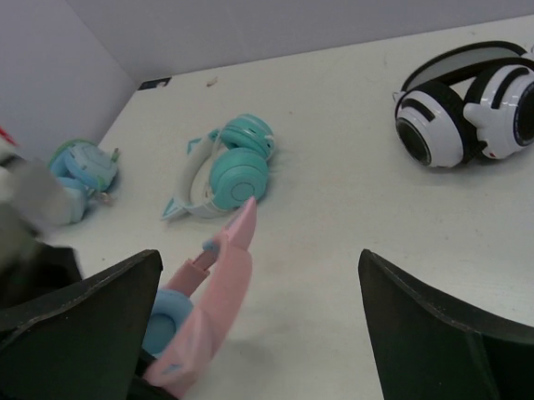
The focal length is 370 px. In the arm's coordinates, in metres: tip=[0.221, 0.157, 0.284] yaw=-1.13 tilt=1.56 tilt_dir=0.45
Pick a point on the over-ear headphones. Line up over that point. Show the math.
Over-ear headphones: at (239, 173)
Where the gripper would land: (385, 399)
Offset right in the picture ≈ -0.130 m
Offset up in the picture ≈ 0.276 m
Picture right, in the arm's axes = (cos(yaw), sin(yaw)) = (cos(-1.13), sin(-1.13)) = (0.427, -0.904)
Picture up, in the arm's axes = (-sin(yaw), cos(yaw)) = (0.904, 0.427)
Move = offset right × picture right + offset up × picture up = -0.130 × (0.427, -0.904) + 0.276 × (0.904, 0.427) = (0.194, 0.235) m
Goal = tip + move = (0.221, 0.157) + (0.194, 0.235) = (0.415, 0.392) m
Distance to move = √(0.194² + 0.235²) = 0.305 m
Lined up to begin with (within 0.02 m)? 0.305 ≥ 0.02, so no
